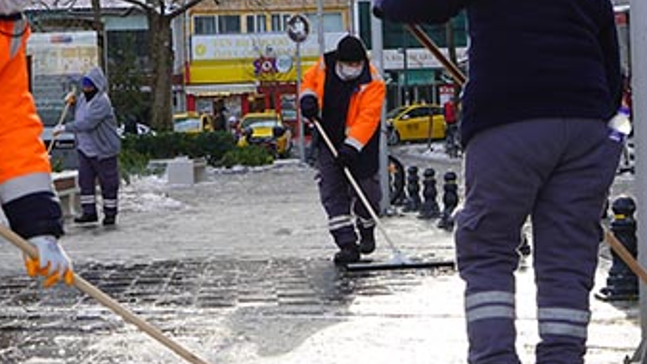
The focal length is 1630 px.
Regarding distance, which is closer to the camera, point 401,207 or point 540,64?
point 540,64

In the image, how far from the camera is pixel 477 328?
5.52m

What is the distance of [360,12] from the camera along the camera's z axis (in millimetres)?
70549

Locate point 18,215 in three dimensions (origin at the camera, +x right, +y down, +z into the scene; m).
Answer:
(-0.94, 0.10, 4.98)

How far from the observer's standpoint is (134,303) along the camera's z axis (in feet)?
30.1

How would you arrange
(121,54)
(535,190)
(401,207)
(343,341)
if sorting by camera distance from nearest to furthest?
(535,190) < (343,341) < (401,207) < (121,54)

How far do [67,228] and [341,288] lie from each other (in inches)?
298

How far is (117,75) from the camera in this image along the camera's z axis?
192ft

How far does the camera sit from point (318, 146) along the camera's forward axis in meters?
11.8

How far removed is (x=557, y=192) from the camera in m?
5.52

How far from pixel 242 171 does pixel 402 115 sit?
20.8m

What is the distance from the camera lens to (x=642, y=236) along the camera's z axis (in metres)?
6.37

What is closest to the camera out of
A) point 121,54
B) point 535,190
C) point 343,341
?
point 535,190

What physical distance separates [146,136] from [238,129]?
49.6 feet

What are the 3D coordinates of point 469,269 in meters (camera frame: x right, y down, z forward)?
(0.50, 0.30, 5.55)

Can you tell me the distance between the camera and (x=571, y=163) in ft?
18.1

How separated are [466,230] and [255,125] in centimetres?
4368

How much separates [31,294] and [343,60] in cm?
333

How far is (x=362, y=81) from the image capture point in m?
12.1

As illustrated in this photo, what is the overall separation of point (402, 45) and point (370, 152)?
5913 centimetres

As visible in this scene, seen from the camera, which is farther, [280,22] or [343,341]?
[280,22]

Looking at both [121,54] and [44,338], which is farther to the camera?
[121,54]

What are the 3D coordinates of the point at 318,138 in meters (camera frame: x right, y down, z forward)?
(-0.03, -0.31, 11.75)
